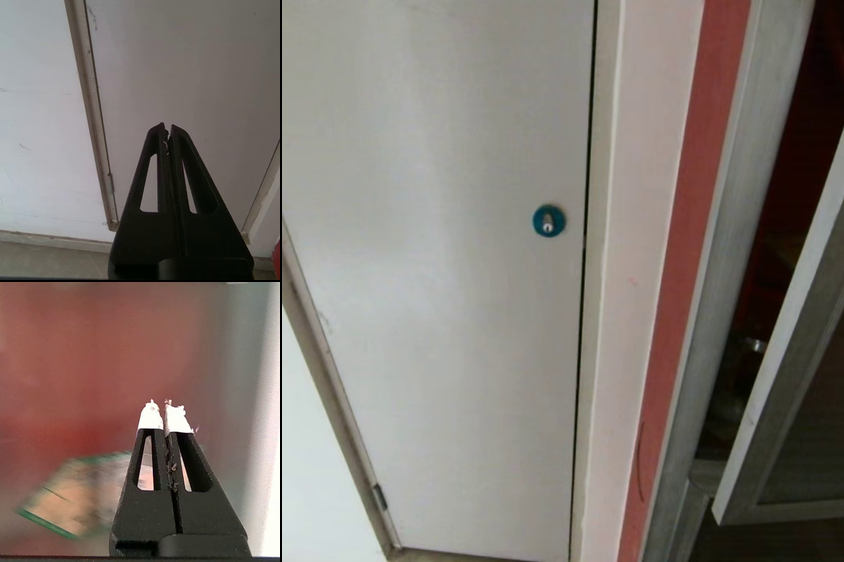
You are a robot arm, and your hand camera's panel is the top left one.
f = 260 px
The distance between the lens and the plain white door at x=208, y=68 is 62.5 cm.
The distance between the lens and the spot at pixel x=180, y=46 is 60.1 cm.
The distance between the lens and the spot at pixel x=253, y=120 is 69.8 cm.
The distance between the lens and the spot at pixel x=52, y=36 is 59.3 cm.
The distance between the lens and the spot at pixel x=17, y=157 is 86.1 cm.
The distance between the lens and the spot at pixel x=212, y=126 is 72.7 cm.
